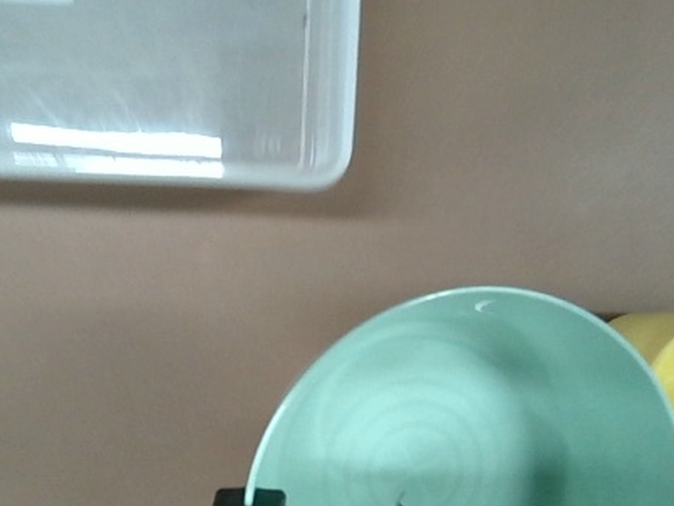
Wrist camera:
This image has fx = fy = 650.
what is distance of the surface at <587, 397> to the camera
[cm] Approximately 18.7 cm.
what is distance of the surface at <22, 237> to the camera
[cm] Approximately 34.1 cm.
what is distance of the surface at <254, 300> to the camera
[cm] Approximately 35.3 cm.
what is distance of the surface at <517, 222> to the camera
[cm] Approximately 36.4 cm.
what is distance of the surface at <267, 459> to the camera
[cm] Approximately 17.5 cm.
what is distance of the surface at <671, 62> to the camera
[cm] Approximately 36.9 cm.
